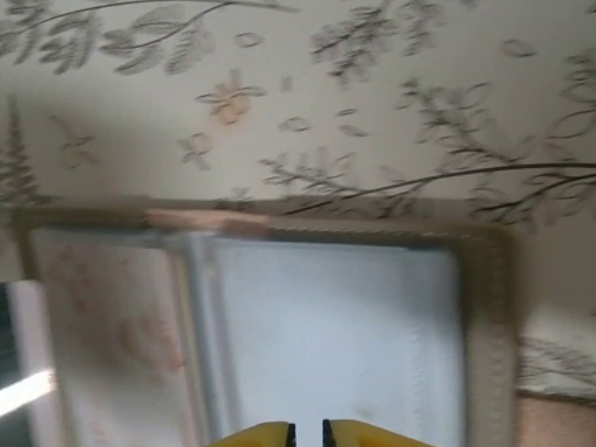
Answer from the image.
Q: Which is nearer to the camera, would you say: pixel (498, 17) or pixel (137, 193)?
A: pixel (498, 17)
Q: what is distance of pixel (237, 390) to the camera
A: about 14.8 cm
Q: What distance is pixel (208, 23) from the camera at?
A: about 13.4 cm
Q: How far does pixel (416, 228) lie from the point of view of this shot?
A: about 12.0 cm
Q: How much is the distance from pixel (55, 40) to pixel (137, 193)?
A: about 5.2 cm
Q: What distance separates pixel (138, 198) from the camera?
A: about 16.0 cm
